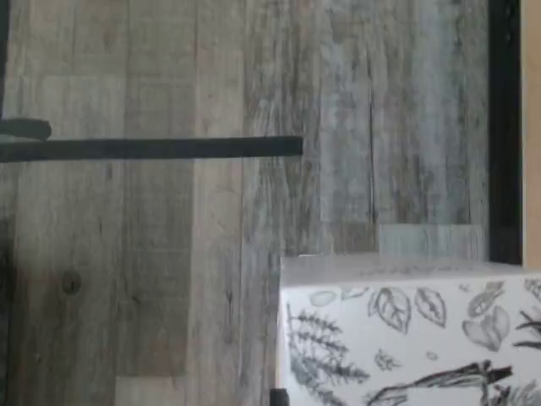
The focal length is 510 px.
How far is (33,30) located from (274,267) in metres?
0.323

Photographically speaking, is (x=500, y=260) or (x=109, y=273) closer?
(x=500, y=260)

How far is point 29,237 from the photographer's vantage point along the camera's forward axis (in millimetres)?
474

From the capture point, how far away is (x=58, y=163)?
1.573ft

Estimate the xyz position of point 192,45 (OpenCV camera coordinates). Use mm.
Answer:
(-81, -158, 484)

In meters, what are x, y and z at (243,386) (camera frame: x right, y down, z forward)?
(-0.030, 0.155, 0.455)

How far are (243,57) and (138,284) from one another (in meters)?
0.233

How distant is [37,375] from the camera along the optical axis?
46.2cm

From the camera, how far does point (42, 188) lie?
1.568 ft

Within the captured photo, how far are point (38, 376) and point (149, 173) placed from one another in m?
0.208

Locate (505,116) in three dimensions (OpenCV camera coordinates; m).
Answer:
(0.196, -0.082, 0.441)

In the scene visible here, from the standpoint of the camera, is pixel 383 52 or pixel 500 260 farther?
pixel 383 52

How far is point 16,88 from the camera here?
0.487 meters

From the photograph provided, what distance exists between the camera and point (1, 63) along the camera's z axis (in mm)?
490

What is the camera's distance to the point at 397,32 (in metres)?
0.476

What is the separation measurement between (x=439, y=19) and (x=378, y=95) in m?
0.091

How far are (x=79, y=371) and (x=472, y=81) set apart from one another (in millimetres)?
443

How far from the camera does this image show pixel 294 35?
479 mm

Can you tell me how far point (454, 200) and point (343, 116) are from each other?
0.413 ft

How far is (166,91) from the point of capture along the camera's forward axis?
0.481 m
